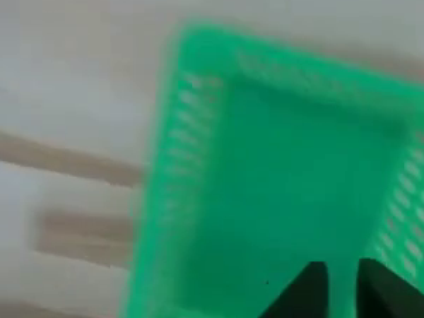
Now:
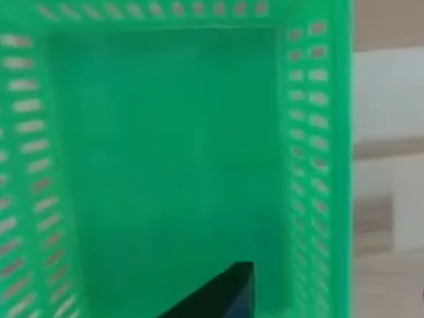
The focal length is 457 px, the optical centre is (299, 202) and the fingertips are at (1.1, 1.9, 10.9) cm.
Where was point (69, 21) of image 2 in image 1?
[256, 75]
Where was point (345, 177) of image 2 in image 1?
out of view
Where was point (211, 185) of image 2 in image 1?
[313, 223]
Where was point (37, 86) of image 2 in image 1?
[214, 114]
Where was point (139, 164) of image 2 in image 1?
[263, 192]
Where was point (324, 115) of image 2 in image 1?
out of view
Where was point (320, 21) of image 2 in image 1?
out of view
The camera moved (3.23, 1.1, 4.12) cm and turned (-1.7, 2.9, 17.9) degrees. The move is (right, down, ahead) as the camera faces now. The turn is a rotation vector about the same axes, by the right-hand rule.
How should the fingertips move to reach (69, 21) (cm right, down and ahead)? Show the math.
In image 1: (256, 75)
Lens distortion: small
Without the rotation = (256, 75) rotated by (1.7, -2.9, -17.9) degrees = (193, 83)
Shift in x = 193 − 69 = 124 px
Pixels from centre = 193 − 299 = -106 px
Depth = (focal length × move right − pixels from centre × move ahead) / shift = (457 × 3.23 − (-106) × 4.12) / 124 = (1476.11 − (-436.72)) / 124 = 1912.83 / 124 = 15.4 cm
Right of the camera = (x − centre x) × depth / focal length = (69 − 299) × 15.4 / 457 = -7.8 cm
Down from the camera = (y − centre y) × depth / focal length = (21 − 202) × 15.4 / 457 = -6.1 cm
Offset = (right, down, depth) − fingertips = (-7.8, -6.1, 15.4) − (1.1, 1.9, 10.9) = (-8.9, -8.0, 4.5) cm
Would the fingertips close on that exact spot? no
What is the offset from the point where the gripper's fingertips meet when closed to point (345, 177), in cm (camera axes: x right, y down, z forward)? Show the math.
In image 1: out of view, so can't triangulate
Depth by eye ≈ 13.5 cm
Right of the camera = (x − centre x) × depth / focal length = (345 − 299) × 13.5 / 457 = 1.4 cm
Down from the camera = (y − centre y) × depth / focal length = (177 − 202) × 13.5 / 457 = -0.7 cm
Offset = (right, down, depth) − fingertips = (1.4, -0.7, 13.5) − (1.1, 1.9, 10.9) = (0.3, -2.6, 2.6) cm
Would the fingertips close on that exact spot? no
